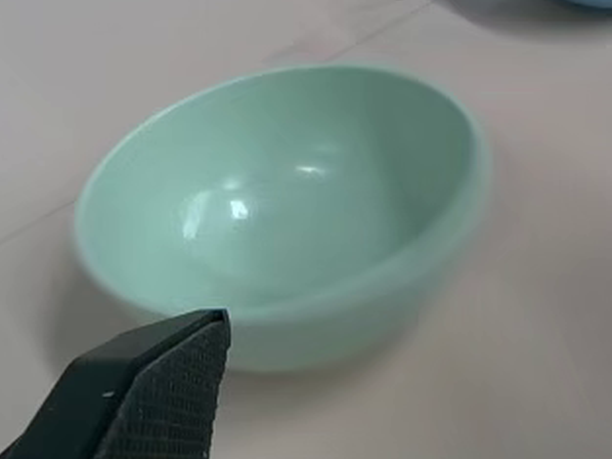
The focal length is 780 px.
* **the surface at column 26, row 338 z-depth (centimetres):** 30
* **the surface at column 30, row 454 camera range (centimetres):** 7
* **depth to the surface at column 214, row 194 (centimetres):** 31
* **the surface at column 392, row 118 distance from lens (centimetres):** 29
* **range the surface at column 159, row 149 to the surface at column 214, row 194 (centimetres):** 3
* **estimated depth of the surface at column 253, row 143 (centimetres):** 31
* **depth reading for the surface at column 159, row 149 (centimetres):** 29
